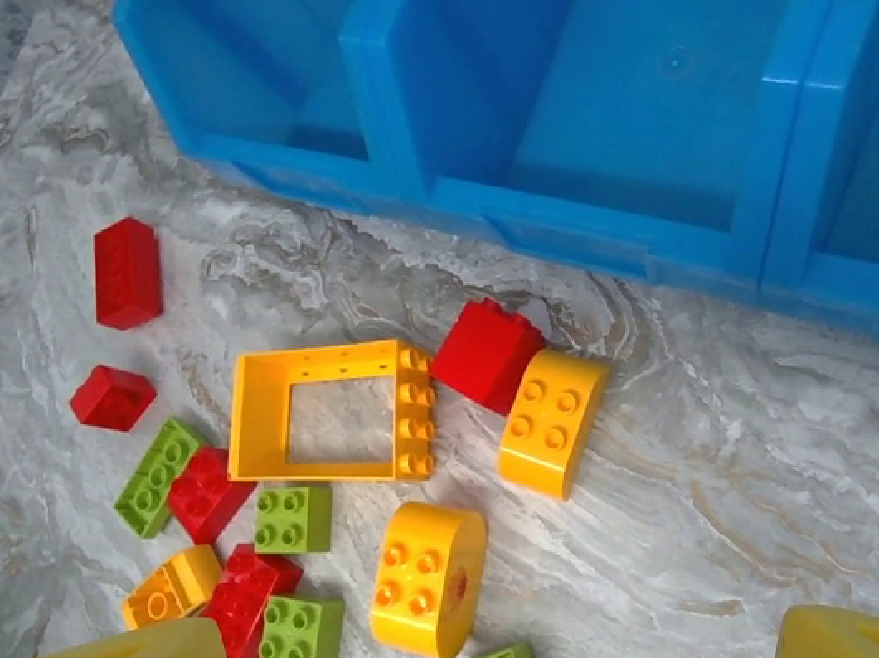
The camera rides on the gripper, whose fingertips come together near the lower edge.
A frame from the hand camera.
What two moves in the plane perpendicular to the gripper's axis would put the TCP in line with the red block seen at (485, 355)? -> The gripper should go 0.4 cm left and 3.1 cm down.
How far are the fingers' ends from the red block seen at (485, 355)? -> 19.4 cm in a straight line.
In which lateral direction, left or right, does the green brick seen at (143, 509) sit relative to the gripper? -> Left.
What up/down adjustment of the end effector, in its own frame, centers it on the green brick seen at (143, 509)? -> Shift 14.0 cm down.
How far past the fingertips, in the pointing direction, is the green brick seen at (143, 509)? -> Close to 23.3 cm.
